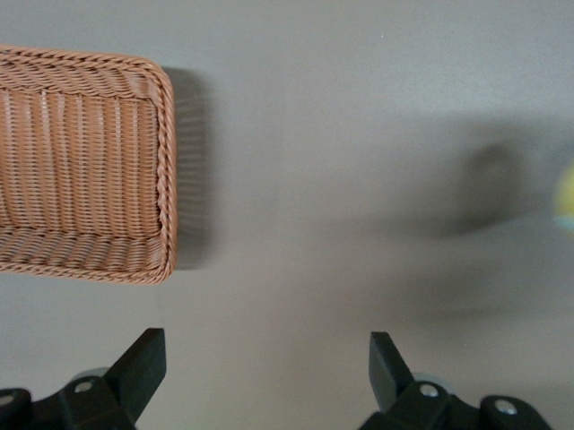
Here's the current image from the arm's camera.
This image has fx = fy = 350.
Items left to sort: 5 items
1. What's the camera's distance to the basket near column 167, row 161 (inches)? Roughly is fine.
About 14 inches
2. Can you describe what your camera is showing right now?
A woven, brownish wicker basket sits at the left on a plain grey surface, and it looks empty as far as I can see. My two black gripper fingers reach in from the bottom edge. At the right edge there is a partly visible yellow object with a bit of pale blue, and blurry shadows lie on the surface beside it.
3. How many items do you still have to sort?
5 items
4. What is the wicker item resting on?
The wicker basket is resting on a plain grey surface.
5. Identify whichever of the surface at column 542, row 296 and the surface at column 247, row 87 lies farther from the camera.
The surface at column 542, row 296
